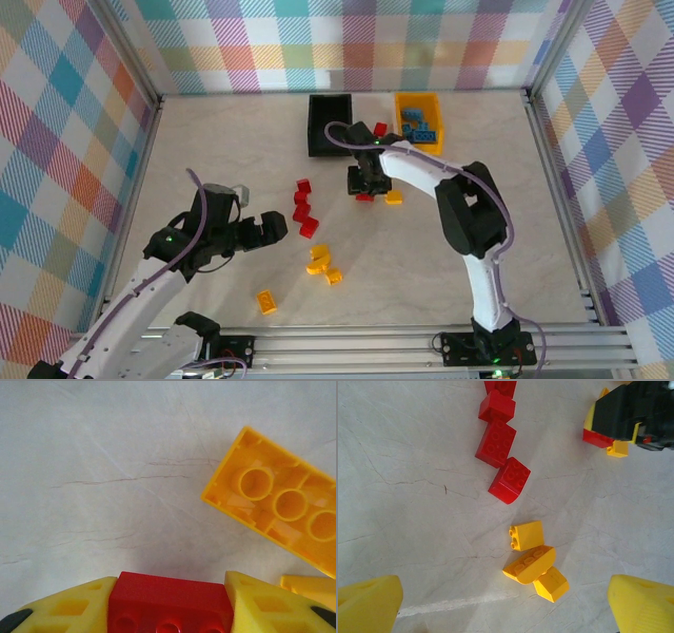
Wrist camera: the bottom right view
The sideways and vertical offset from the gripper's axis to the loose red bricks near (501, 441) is 0.3 cm to the left and 3.7 cm up.
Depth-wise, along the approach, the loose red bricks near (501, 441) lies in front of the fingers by 17.7 cm.
